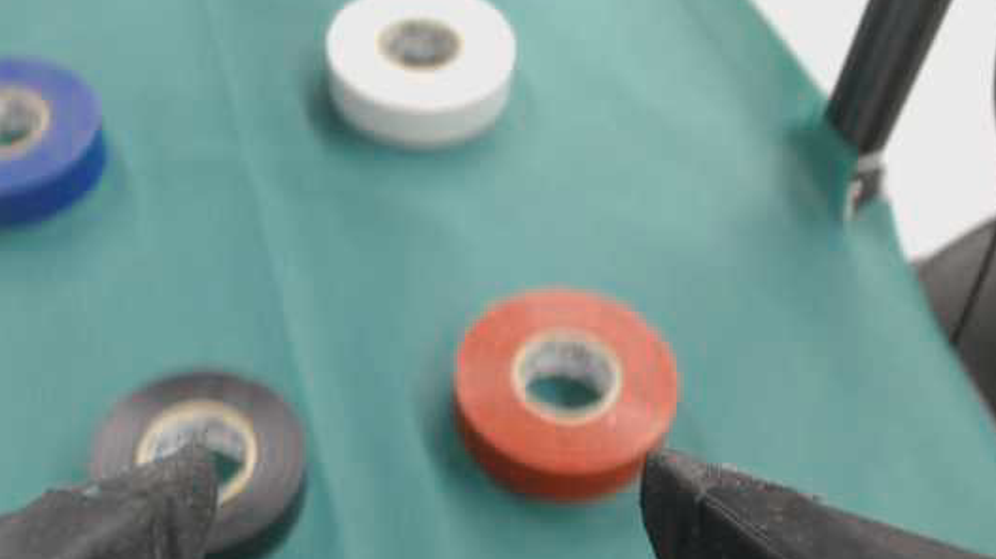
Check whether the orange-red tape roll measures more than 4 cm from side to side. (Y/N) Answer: Y
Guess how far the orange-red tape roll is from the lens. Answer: 38 cm
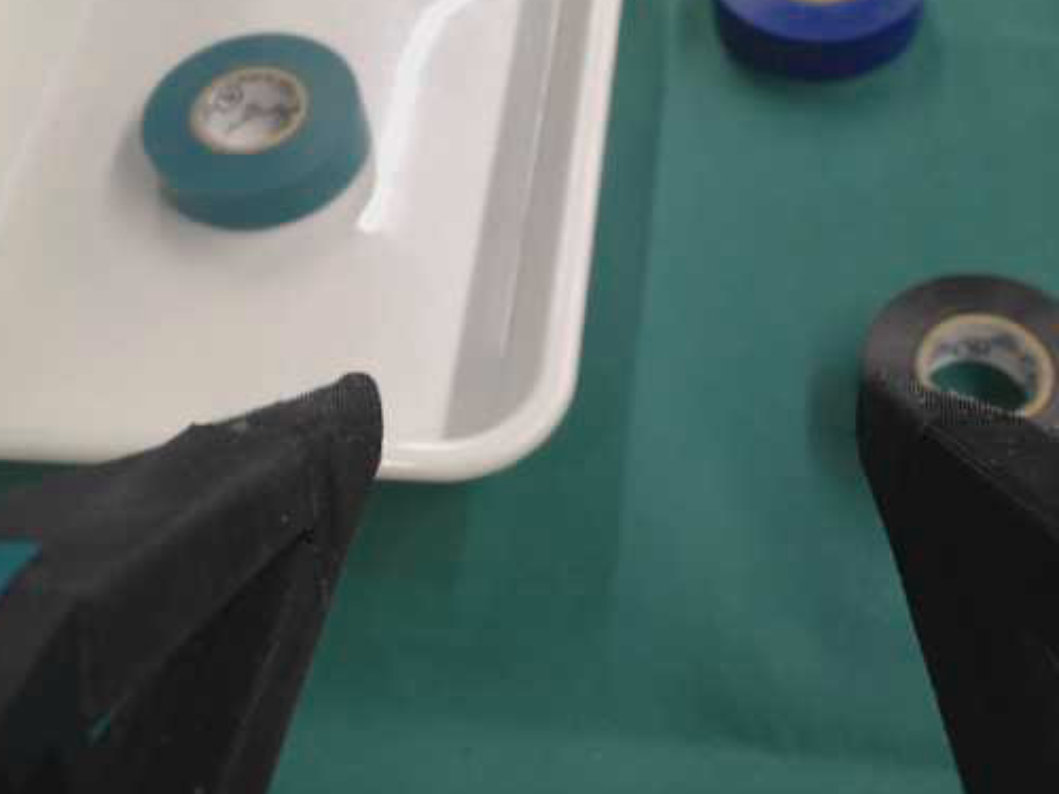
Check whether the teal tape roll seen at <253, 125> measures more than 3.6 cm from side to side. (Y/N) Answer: Y
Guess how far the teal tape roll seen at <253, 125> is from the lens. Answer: 44 cm
